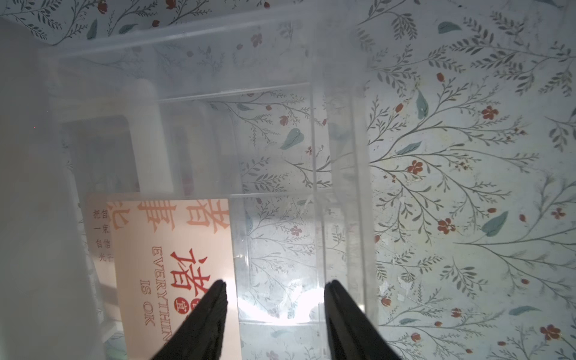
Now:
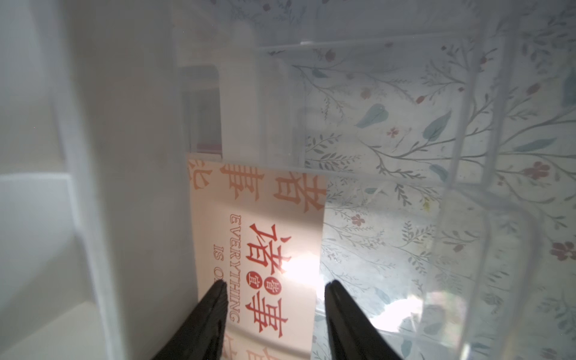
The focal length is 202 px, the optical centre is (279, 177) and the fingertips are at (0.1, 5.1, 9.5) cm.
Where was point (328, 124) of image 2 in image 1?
[257, 150]
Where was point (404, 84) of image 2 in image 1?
[311, 110]
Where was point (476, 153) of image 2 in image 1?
[373, 159]
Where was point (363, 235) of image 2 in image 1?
[302, 243]
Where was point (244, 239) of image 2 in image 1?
[167, 268]
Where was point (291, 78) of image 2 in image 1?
[214, 114]
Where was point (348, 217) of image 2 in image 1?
[287, 229]
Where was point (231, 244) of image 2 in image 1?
[156, 275]
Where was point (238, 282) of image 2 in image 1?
[167, 312]
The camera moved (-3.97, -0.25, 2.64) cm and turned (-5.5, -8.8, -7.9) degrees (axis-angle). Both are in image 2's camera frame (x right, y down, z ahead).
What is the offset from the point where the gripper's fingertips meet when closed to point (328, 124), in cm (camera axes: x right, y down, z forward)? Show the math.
Match in image 1: (257, 150)
Lens distortion: small
Corrected for the turn = (257, 150) rotated by (5.5, 8.8, 7.9) degrees = (293, 129)
Parallax in x = 293 - 328 = -35 px
Pixels from centre = 293 - 279 = 14 px
Depth = (focal length · move right - pixels from centre · move ahead) / parallax = (202 · (-3.97) - 14 · 2.64) / (-35) = (-801.94 - 36.96) / (-35) = -838.9 / (-35) = 24.0 cm
Right of the camera ≈ 5.9 cm
Down from the camera ≈ -5.8 cm
From the fingertips = (right, down, depth) - fingertips = (5.9, -5.8, 24.0) - (0.1, 5.1, 9.5) = (5.8, -10.9, 14.5) cm
Between the fingers? no
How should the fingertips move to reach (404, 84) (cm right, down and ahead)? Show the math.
Match in image 1: (311, 110)
Lens distortion: small
Corrected for the turn = (311, 110) rotated by (5.5, 8.8, 7.9) degrees = (357, 92)
Parallax in x = 357 - 404 = -47 px
Pixels from centre = 357 - 279 = 78 px
Depth = (focal length · move right - pixels from centre · move ahead) / parallax = (202 · (-3.97) - 78 · 2.64) / (-47) = (-801.94 - 205.92) / (-47) = -1007.86 / (-47) = 21.4 cm
Right of the camera ≈ 13.3 cm
Down from the camera ≈ -9.2 cm
From the fingertips = (right, down, depth) - fingertips = (13.3, -9.2, 21.4) - (0.1, 5.1, 9.5) = (13.2, -14.3, 11.9) cm
Between the fingers? no
